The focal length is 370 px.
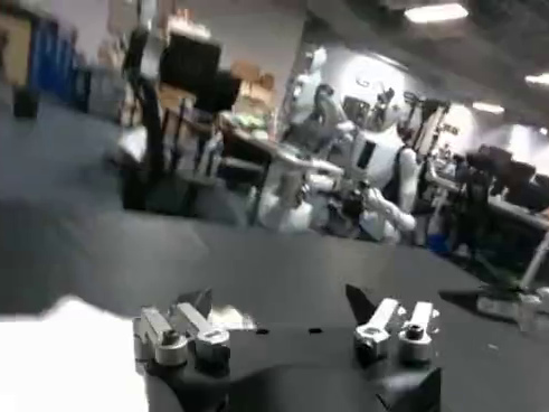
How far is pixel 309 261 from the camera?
2.047ft

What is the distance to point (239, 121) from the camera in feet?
8.074

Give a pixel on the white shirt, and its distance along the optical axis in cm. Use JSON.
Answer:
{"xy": [8, 358], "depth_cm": 26.8}

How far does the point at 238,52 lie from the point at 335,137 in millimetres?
5634

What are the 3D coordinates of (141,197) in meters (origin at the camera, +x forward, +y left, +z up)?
(1.631, 0.595, 0.038)

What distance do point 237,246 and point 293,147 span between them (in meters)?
1.610

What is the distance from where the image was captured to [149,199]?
1598 mm

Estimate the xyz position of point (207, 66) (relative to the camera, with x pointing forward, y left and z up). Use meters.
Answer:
(2.295, 0.421, 0.872)

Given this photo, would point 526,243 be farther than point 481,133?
No

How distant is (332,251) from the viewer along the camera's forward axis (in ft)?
2.286

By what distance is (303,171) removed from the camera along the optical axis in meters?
1.846

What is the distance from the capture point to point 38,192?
2.597m

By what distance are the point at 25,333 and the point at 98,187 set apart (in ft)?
10.003

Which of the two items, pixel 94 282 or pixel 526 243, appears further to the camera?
pixel 526 243

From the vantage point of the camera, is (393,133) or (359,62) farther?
(359,62)

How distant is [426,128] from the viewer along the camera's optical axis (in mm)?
2723

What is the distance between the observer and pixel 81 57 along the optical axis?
613.6 centimetres
